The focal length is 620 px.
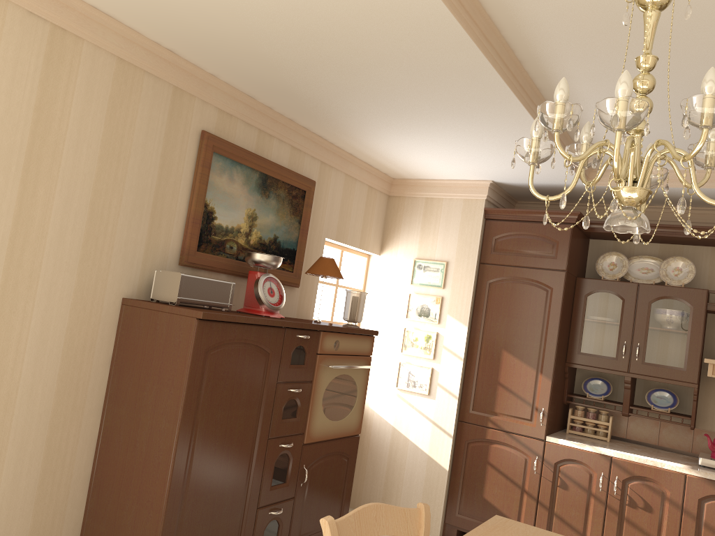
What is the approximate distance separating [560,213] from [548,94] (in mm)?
1334

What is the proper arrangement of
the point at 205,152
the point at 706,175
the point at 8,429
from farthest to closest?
1. the point at 205,152
2. the point at 8,429
3. the point at 706,175

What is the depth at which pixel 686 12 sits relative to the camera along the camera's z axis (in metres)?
1.47

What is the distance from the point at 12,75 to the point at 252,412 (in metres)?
1.71

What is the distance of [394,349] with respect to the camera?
4600 millimetres

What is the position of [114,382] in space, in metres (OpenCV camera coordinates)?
(-1.07, 0.51, 2.74)

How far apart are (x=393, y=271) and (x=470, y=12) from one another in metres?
2.66

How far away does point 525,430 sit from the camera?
13.4 ft

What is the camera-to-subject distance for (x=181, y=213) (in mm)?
3051

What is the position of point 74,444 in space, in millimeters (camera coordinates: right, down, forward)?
(-1215, 760, 2658)

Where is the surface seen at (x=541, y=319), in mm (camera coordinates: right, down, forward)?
(1225, 342, 4124)

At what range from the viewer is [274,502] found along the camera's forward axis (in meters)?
3.12

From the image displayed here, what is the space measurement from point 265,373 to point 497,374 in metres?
1.89

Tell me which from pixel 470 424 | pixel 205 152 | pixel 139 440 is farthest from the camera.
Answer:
pixel 470 424

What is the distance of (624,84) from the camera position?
3.97 feet

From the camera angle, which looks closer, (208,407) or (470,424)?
(208,407)

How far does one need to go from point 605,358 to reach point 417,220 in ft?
5.34

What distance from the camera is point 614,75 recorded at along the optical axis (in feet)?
8.68

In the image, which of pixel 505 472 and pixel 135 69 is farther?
pixel 505 472

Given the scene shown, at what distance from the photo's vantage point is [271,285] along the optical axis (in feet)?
10.5

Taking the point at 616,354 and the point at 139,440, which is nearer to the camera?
the point at 139,440

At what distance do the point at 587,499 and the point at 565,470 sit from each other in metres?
0.20

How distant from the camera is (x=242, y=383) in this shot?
2.82 meters
